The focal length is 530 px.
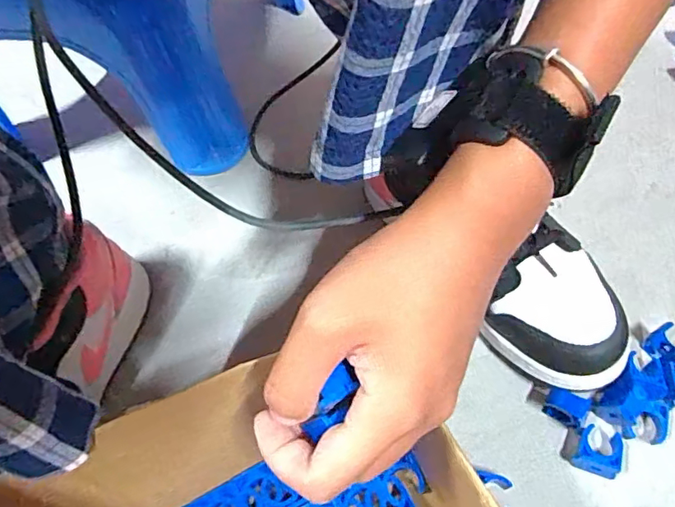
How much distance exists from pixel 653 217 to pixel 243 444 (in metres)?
0.363

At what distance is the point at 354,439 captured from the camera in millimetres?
188

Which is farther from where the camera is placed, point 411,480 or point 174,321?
point 174,321

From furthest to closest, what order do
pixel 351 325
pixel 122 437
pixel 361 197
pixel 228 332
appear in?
pixel 361 197
pixel 228 332
pixel 122 437
pixel 351 325

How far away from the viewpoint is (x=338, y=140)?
23.5cm

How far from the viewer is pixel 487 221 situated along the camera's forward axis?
0.191 metres

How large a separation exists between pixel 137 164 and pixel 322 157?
1.030ft

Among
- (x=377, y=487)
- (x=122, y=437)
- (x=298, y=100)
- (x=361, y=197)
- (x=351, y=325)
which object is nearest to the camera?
(x=351, y=325)

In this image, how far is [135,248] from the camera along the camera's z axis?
46.5 cm

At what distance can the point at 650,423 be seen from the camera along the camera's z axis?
0.317 metres

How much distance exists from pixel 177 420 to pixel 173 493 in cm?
6.8

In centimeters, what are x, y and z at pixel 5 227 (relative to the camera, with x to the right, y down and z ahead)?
(-15.3, -1.1, 27.7)

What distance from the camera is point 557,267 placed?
1.107 feet

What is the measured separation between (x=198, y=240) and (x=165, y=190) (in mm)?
67

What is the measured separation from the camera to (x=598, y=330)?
0.316 meters

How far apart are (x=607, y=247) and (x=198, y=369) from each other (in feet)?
1.058

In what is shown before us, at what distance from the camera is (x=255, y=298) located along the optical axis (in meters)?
0.426

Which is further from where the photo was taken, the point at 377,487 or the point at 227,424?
the point at 377,487

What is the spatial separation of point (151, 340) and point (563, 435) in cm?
30.3

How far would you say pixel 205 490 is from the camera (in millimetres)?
322

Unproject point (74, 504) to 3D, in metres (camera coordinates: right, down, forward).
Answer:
(-0.125, 0.122, 0.275)

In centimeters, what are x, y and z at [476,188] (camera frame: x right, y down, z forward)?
(5.1, -2.3, 18.7)

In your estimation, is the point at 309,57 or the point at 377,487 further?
the point at 309,57
